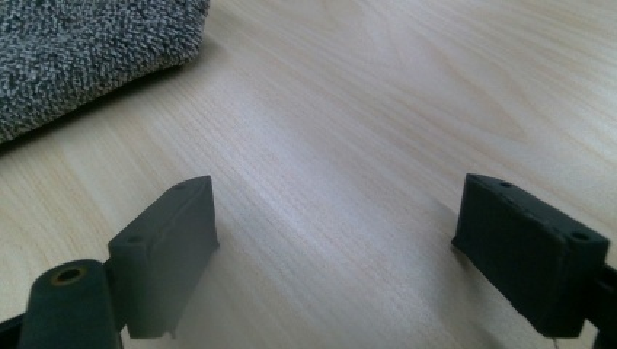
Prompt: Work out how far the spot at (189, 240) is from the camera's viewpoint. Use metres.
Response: 0.075

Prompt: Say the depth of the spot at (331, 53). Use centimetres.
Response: 14.5

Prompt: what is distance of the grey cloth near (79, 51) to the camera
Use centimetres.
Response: 11.4

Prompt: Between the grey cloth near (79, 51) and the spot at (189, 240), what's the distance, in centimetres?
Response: 9.1

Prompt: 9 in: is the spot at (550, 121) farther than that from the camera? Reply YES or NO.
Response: NO

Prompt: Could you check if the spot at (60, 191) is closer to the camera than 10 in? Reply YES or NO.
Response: YES

